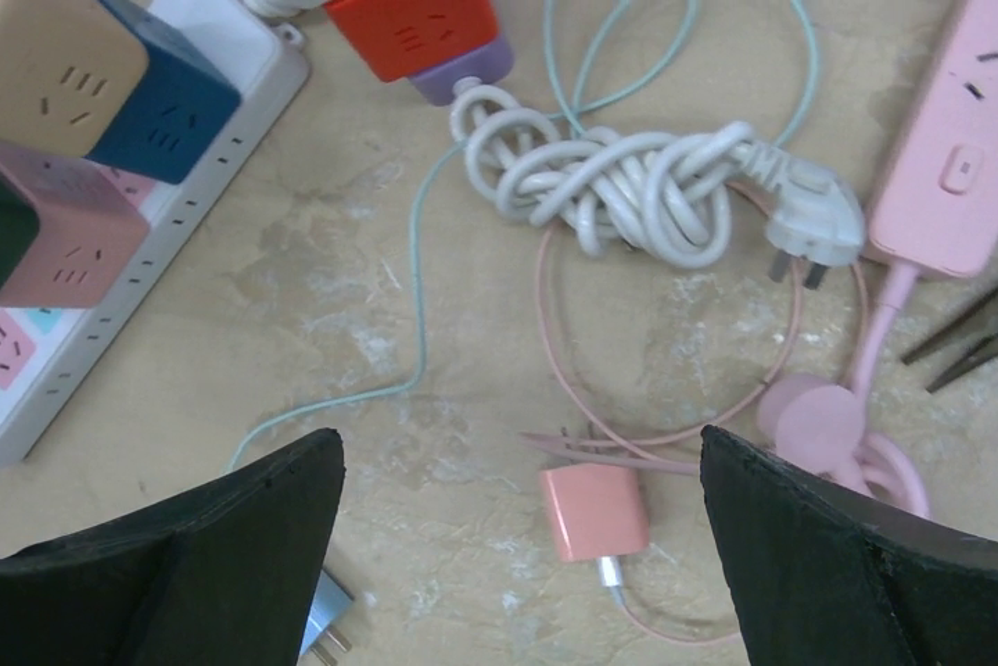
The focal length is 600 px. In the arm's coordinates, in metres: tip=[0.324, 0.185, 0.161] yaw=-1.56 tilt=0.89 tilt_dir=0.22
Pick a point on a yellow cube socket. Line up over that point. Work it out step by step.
Yellow cube socket: pixel (36, 61)
Going straight down, the gripper lands at: (595, 410)
Gap right in the picture ≈ -0.169 m
Gap up in the picture ≈ 0.123 m
Picture right, in the arm's axes = (cos(yaw), sin(yaw)) = (cos(-1.56), sin(-1.56)) = (0.011, -1.000)
Picture up, in the arm's axes = (-sin(yaw), cos(yaw)) = (1.000, 0.011)
Move = gap right × picture right + gap up × picture up = -0.169 × (0.011, -1.000) + 0.123 × (1.000, 0.011) = (0.121, 0.170) m
Goal = tip + move = (0.324, 0.185) + (0.121, 0.170) = (0.445, 0.355) m
Distance to move = √(0.121² + 0.170²) = 0.209 m
Lined up before the move (within 0.02 m)? 0.209 ≥ 0.02, so no
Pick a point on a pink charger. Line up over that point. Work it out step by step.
Pink charger: pixel (93, 228)
Going straight down, the gripper lands at: (595, 410)
Gap right in the picture ≈ -0.226 m
Gap up in the picture ≈ 0.085 m
Picture right, in the arm's axes = (cos(yaw), sin(yaw)) = (cos(-1.56), sin(-1.56)) = (0.011, -1.000)
Picture up, in the arm's axes = (-sin(yaw), cos(yaw)) = (1.000, 0.011)
Move = gap right × picture right + gap up × picture up = -0.226 × (0.011, -1.000) + 0.085 × (1.000, 0.011) = (0.083, 0.227) m
Goal = tip + move = (0.324, 0.185) + (0.083, 0.227) = (0.407, 0.412) m
Distance to move = √(0.083² + 0.227²) = 0.242 m
Lined up before the move (within 0.02 m)? 0.242 ≥ 0.02, so no
